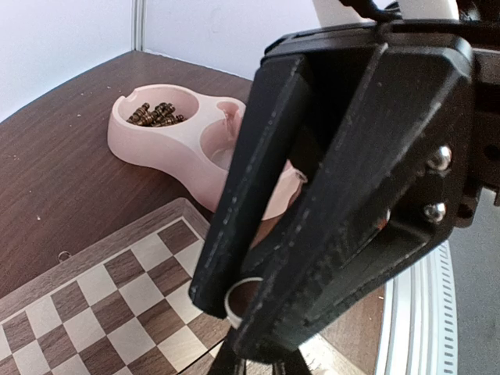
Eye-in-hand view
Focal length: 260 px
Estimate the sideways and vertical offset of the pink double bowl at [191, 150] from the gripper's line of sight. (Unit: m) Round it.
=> left: 0.08, up: 0.01
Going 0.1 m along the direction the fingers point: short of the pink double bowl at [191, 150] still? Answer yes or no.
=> yes
